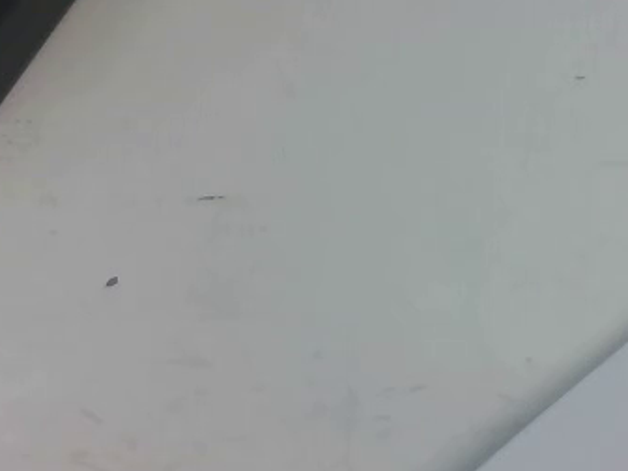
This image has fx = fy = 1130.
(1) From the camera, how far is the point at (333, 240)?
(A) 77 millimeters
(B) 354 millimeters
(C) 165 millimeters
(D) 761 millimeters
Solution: (B) 354 millimeters
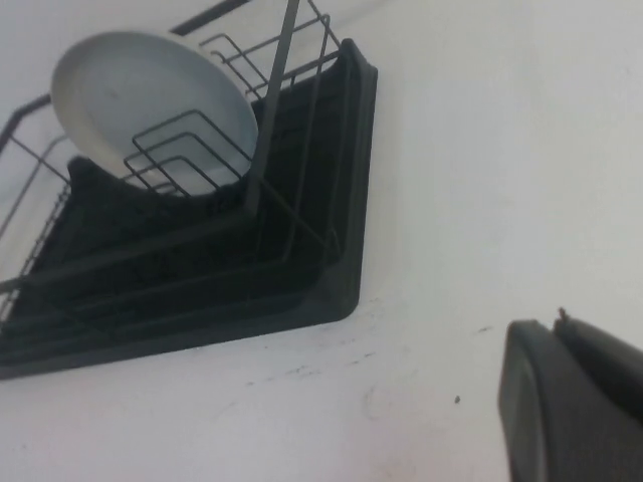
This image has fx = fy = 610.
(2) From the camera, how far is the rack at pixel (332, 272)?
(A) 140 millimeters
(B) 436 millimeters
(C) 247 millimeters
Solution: (B) 436 millimeters
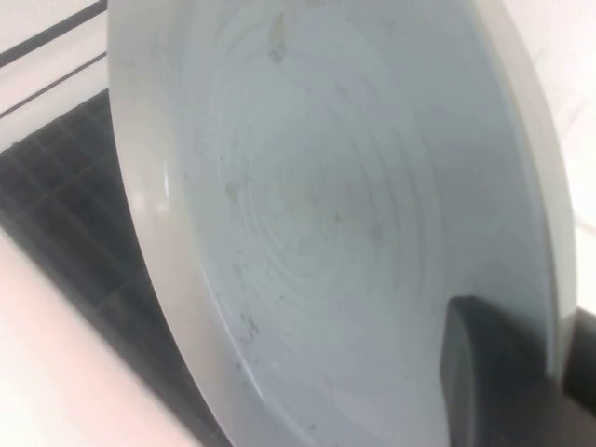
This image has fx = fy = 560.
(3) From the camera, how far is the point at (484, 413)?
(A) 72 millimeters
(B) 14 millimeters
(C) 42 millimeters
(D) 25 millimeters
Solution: (A) 72 millimeters
